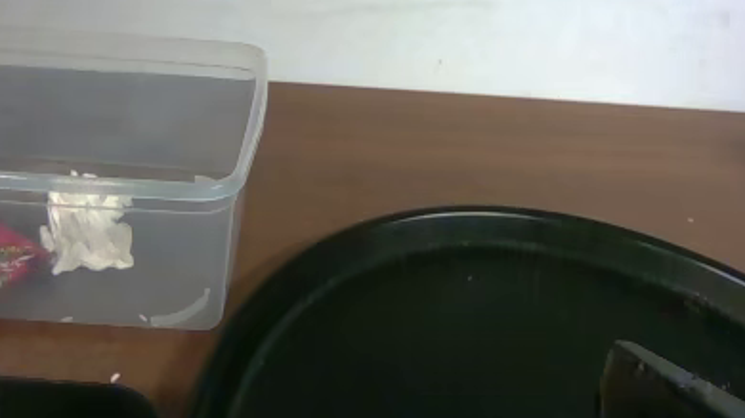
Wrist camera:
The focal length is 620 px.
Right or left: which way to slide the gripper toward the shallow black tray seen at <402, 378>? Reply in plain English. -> To line up with the shallow black tray seen at <402, 378>, the gripper must shift right.
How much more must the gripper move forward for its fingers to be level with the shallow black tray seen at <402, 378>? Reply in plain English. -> For the fingertips to be even with the shallow black tray seen at <402, 378>, the arm must advance 16.0 cm.
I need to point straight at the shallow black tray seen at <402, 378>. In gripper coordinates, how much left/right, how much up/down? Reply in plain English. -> The in-plane displacement from the gripper axis to the shallow black tray seen at <402, 378> amounts to 4.9 cm to the right and 16.2 cm down.
